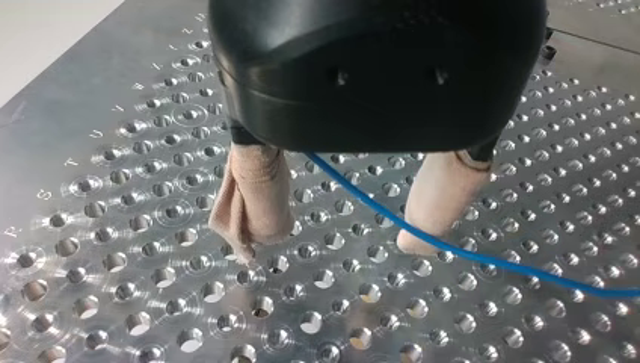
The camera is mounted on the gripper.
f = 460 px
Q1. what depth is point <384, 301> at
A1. 7.4 inches

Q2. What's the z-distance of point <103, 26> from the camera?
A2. 10.9 inches

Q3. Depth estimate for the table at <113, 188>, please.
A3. 8.0 inches

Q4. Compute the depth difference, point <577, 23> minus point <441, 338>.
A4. 7.8 inches

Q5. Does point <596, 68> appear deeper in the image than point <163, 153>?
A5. yep

